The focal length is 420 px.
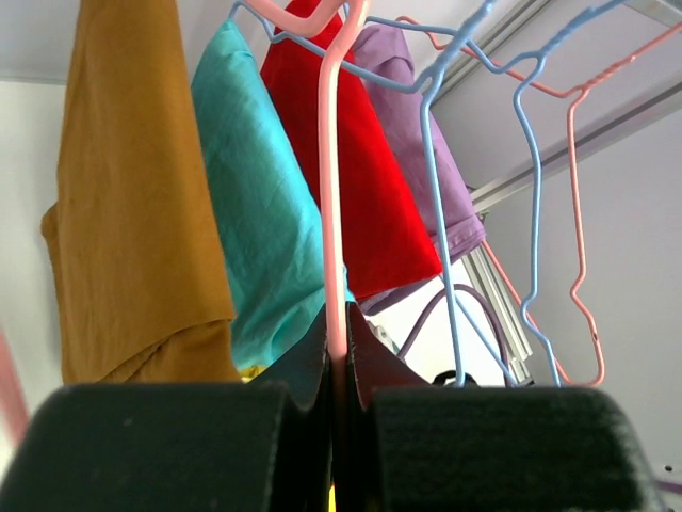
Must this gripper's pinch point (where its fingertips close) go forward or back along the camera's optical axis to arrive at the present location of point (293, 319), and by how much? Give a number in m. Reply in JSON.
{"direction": "forward", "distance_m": 0.118}

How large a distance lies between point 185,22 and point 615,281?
77.2cm

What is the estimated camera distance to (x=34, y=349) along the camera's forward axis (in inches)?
16.37

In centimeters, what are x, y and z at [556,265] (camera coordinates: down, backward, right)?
(2.2, -78.5, 40.0)

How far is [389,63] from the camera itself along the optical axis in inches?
17.31

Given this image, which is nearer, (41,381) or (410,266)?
(410,266)

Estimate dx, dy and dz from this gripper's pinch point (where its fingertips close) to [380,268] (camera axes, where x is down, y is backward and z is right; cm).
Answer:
(-0.5, -22.1, 3.4)

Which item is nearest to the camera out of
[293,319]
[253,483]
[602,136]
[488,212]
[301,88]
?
[253,483]

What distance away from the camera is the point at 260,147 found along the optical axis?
0.30 metres

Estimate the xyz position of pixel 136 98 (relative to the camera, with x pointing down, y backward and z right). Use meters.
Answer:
(-0.087, -0.236, -0.118)

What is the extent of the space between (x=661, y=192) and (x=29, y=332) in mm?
856

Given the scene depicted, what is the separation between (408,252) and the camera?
341mm

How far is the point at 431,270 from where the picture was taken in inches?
13.23

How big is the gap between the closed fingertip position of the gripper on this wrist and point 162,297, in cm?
11.1

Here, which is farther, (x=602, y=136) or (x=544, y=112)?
(x=544, y=112)

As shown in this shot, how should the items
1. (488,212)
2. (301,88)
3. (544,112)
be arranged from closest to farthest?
(301,88) → (544,112) → (488,212)

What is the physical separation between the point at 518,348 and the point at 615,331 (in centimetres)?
16.6

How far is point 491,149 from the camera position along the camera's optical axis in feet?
2.85

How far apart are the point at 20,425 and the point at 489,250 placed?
0.78m

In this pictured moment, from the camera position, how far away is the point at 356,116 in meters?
0.35

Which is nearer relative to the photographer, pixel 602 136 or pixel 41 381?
pixel 41 381

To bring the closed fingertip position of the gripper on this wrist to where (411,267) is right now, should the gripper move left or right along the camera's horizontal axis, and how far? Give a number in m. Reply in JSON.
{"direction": "right", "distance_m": 0.057}

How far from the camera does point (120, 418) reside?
0.108ft

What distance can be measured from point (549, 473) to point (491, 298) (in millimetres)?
819

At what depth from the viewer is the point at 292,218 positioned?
28.1 centimetres

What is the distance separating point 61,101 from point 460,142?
0.73m

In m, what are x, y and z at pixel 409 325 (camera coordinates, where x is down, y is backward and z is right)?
(0.118, -0.687, 0.107)
